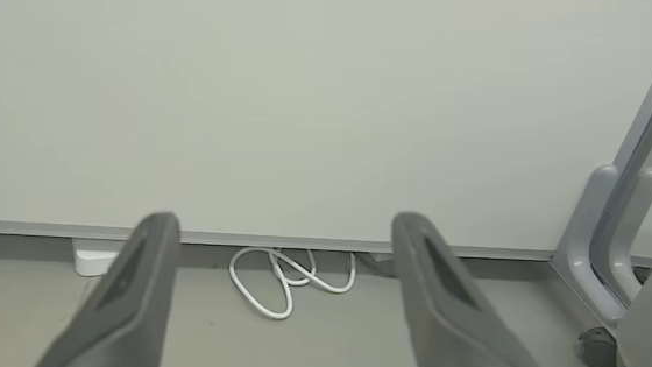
- closer one? the spot at pixel [338, 286] / the spot at pixel [241, 347]
[A] the spot at pixel [338, 286]
[B] the spot at pixel [241, 347]
- B
- How far off is the spot at pixel [206, 206] from whoever took this picture?
[A] 3810mm
[B] 1732mm
[C] 787mm
- C
- Could you estimate how far the spot at pixel [530, 64] is from the camera?
[A] 350mm
[B] 750mm
- B
- how far away is the spot at pixel [644, 96] from the camera in this shot
[A] 539mm
[B] 804mm
- B
- Find the depth of the spot at pixel [316, 311].
[A] 172mm
[B] 827mm
[C] 377mm
- B
- I'd like the distance from the camera to the spot at pixel [622, 58].
[A] 89mm
[B] 768mm
[C] 374mm
[D] 182mm
- B
